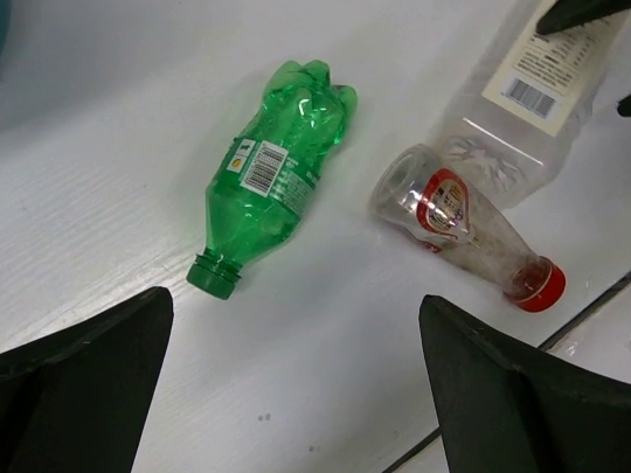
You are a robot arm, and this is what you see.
Q1. How far from the camera would you say the surface at (34, 388) is?
A1. Approx. 3.0 in.

Q2. How far off is the surface at (629, 235) from the green bottle located at (277, 176)?
A2. Approx. 12.1 in.

Q3. Tell me if the green bottle located at (277, 176) is nearer to the camera than 22 in. (Y/N)
A3. Y.

Q4. Given 25 in, is the red-cap bottle located at (464, 223) nearer the camera than that? (Y/N)
A4. Y.

